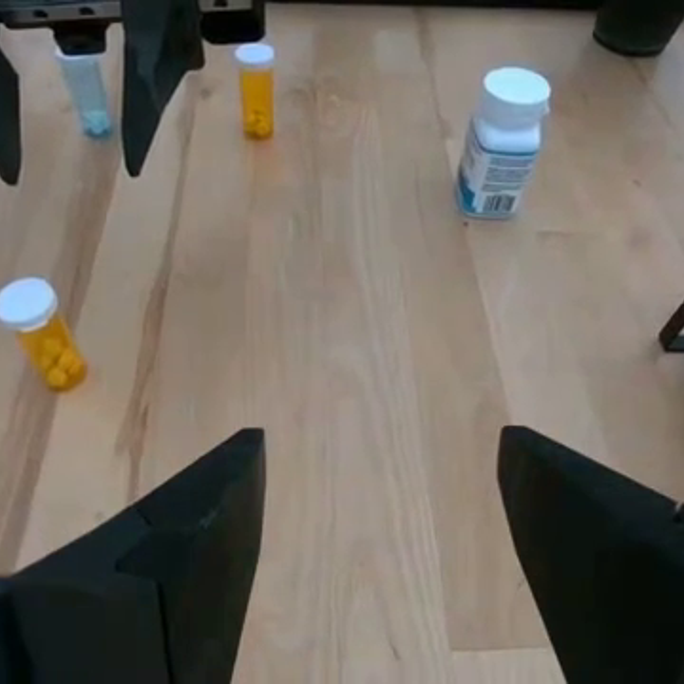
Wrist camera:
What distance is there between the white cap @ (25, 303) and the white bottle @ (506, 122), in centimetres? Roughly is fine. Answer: Somewhere around 28 cm.
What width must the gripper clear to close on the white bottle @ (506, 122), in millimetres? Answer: 43 mm
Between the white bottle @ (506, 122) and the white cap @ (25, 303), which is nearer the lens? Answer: Going with the white cap.
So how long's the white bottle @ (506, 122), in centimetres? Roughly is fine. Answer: Maybe 9 cm.
